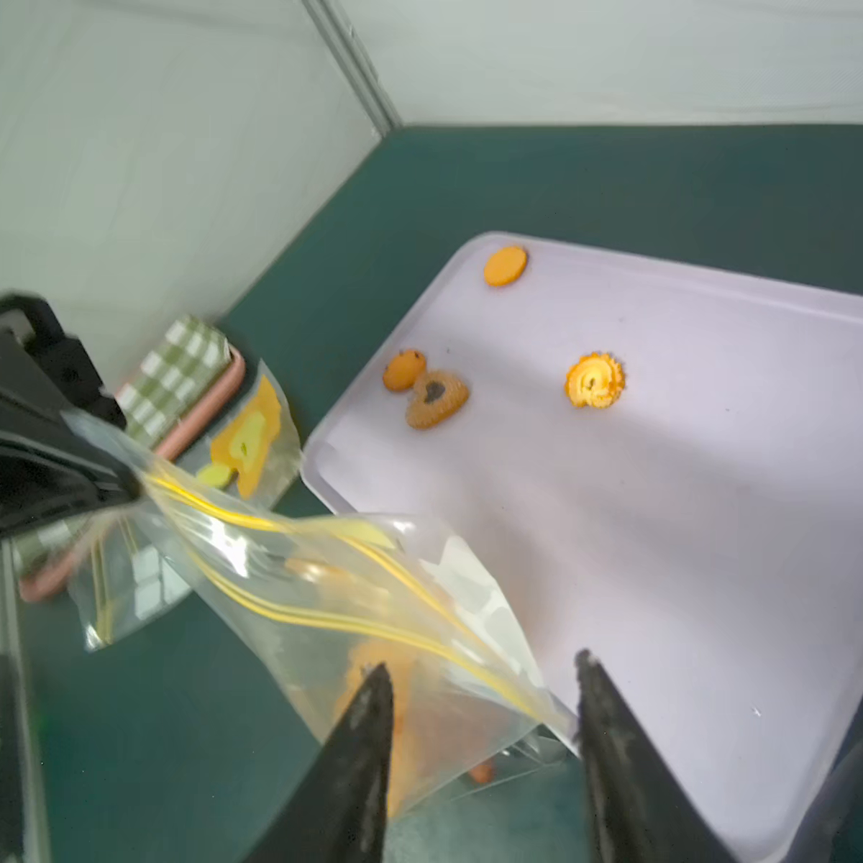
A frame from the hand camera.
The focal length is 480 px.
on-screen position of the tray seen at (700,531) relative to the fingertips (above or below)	Above.
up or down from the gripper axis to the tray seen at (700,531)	Down.
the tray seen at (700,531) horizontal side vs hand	Right.
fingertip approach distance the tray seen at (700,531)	0.138 m.
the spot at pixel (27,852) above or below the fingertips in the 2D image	Below.
